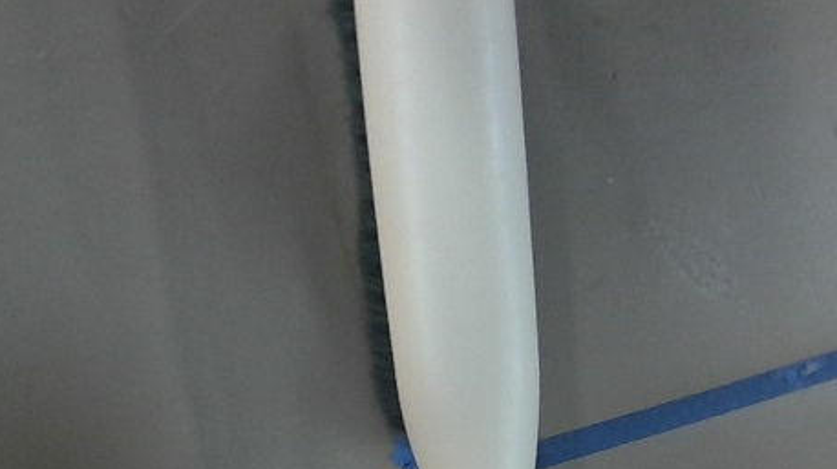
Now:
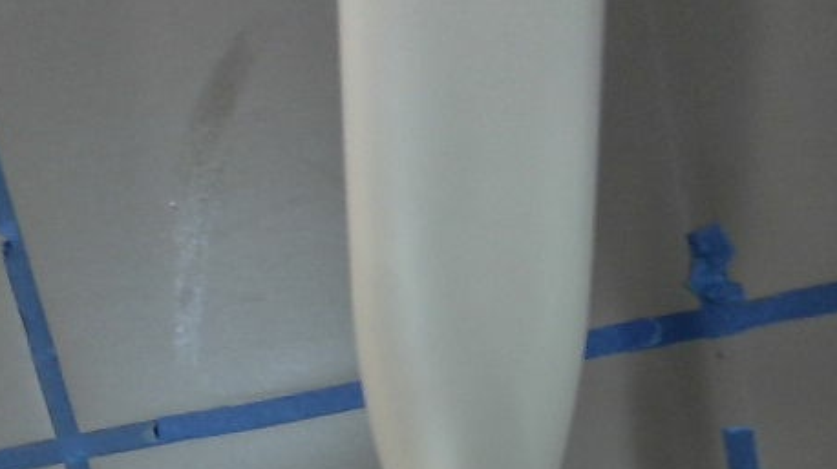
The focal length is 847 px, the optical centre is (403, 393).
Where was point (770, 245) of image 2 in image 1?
hidden
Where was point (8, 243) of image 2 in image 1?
out of view
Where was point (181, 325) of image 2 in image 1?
out of view
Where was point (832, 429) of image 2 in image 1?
out of view
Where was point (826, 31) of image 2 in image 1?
hidden
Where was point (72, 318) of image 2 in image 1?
out of view
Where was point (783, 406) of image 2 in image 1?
out of view
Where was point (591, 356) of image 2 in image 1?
out of view
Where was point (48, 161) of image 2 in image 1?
out of view
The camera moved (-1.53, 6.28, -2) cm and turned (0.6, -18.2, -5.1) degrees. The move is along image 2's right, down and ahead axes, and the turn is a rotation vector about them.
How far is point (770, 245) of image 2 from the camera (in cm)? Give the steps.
Same point in image 1: hidden, so can't triangulate
Depth by eye ≈ 27.4 cm
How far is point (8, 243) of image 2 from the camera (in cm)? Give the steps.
Same point in image 1: out of view, so can't triangulate
Depth by eye ≈ 31.0 cm
